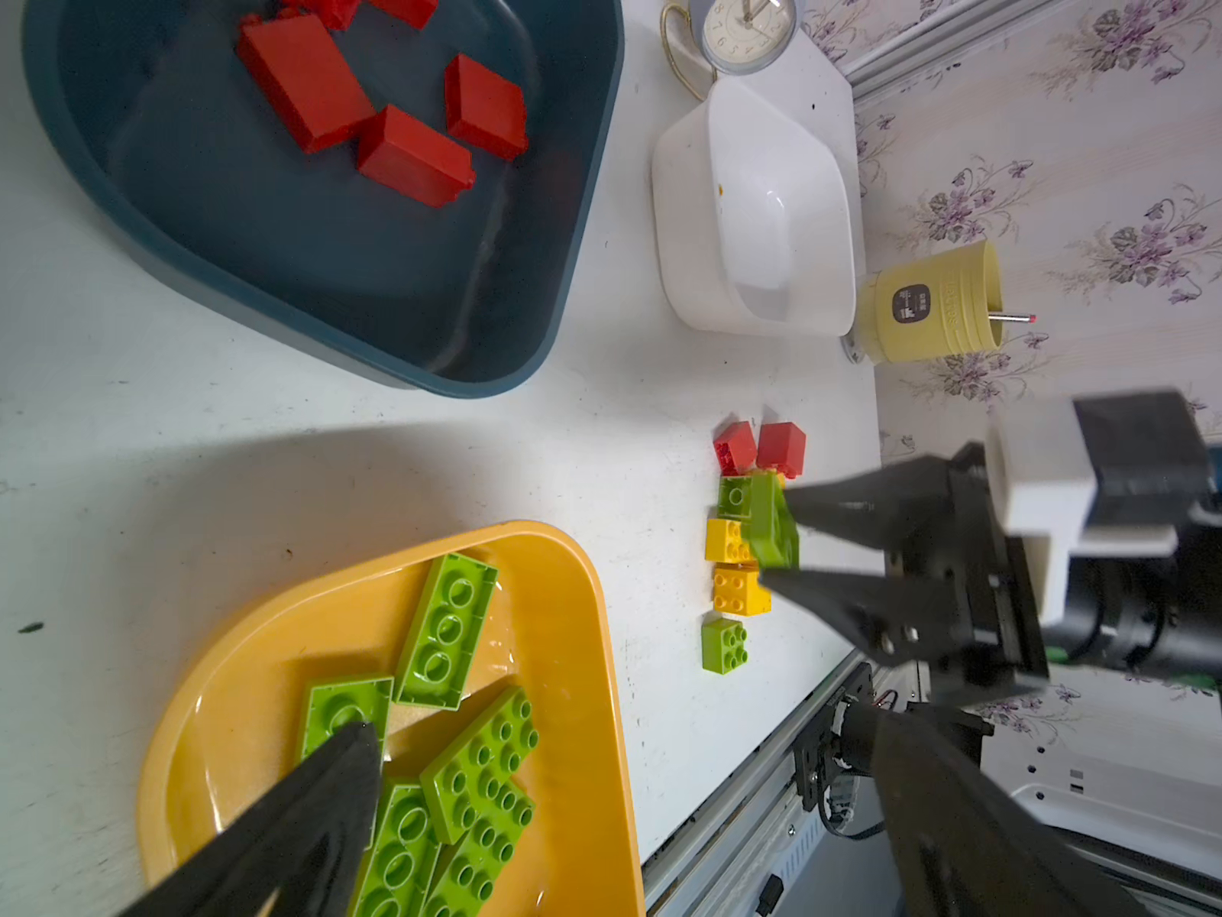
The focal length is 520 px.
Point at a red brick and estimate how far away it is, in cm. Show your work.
Position in the image: (289, 52)
Endpoints: (269, 100), (340, 53)
Span in the image = sqrt((340 - 269)^2 + (100 - 53)^2) = 85 px
True span ≈ 3.5 cm
Depth = focal length * true span / span in the image = 520 * 3.5 / 85 = 21.4 cm
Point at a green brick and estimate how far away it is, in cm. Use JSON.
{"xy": [452, 609], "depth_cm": 24.9}
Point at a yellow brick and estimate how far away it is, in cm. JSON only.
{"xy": [742, 600], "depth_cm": 41.2}
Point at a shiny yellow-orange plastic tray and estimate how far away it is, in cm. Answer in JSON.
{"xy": [330, 628], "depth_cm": 21.8}
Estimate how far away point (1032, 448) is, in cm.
15.4
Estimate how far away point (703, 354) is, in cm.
42.8
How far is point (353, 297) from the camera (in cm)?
22.9
